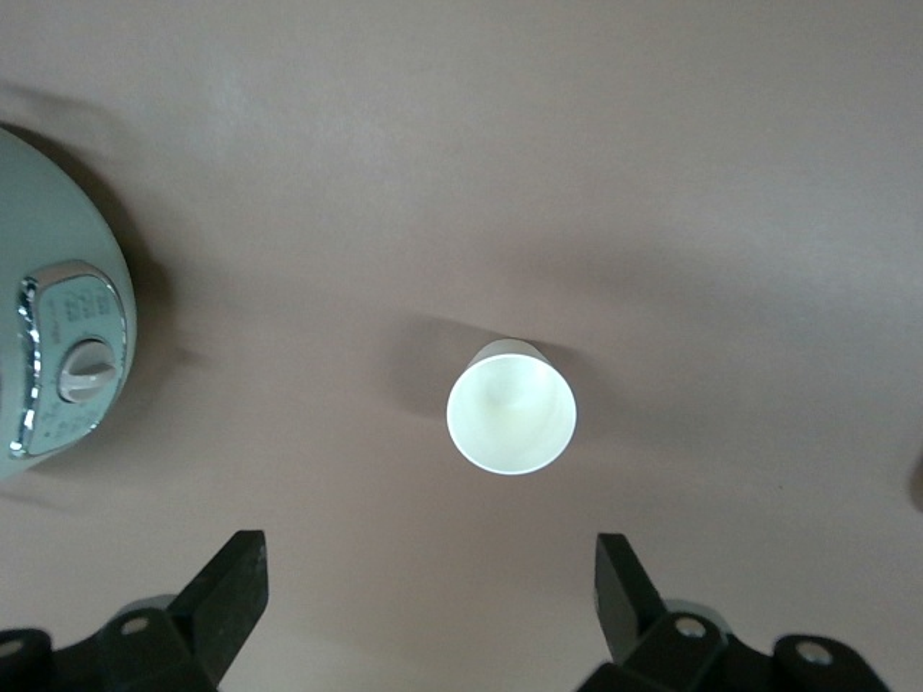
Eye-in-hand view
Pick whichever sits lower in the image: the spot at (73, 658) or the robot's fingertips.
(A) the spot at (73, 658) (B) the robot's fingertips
A
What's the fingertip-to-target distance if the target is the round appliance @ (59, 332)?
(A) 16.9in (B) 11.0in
B
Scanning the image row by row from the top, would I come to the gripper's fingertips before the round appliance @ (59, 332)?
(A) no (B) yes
A
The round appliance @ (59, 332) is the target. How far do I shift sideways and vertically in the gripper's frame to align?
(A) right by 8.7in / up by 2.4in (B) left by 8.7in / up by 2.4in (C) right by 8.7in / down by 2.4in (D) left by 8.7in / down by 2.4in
B
